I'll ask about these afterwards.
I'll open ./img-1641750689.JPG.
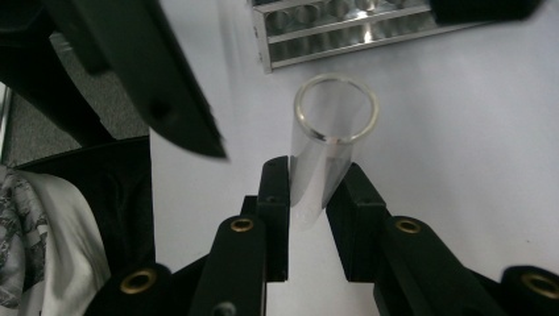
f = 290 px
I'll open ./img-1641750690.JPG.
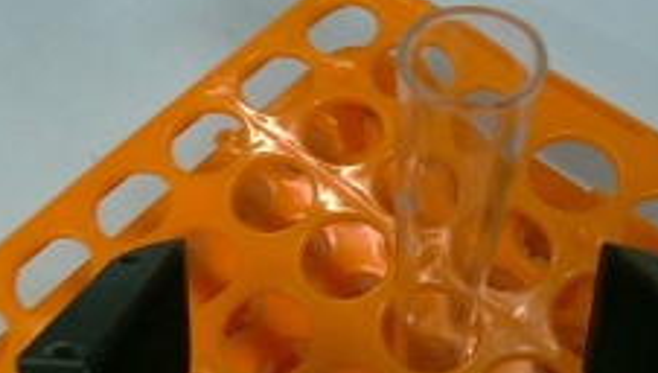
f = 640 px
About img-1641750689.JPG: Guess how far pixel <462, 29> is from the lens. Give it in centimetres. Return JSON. {"value_cm": 25.7}
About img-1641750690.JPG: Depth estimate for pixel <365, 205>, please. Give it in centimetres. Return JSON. {"value_cm": 13.4}
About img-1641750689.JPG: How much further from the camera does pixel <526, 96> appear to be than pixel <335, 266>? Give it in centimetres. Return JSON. {"value_cm": 3.4}
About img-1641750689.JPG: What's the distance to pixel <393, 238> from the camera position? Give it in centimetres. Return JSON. {"value_cm": 6.3}
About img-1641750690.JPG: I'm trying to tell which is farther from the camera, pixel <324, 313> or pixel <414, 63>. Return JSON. {"value": "pixel <324, 313>"}
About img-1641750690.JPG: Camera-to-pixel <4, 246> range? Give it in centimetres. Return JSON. {"value_cm": 14.0}
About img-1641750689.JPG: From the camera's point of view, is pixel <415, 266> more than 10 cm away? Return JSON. {"value": false}
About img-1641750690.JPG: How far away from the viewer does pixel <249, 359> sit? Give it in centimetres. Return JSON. {"value_cm": 12.3}
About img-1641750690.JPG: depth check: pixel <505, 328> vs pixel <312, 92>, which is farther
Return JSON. {"value": "pixel <312, 92>"}
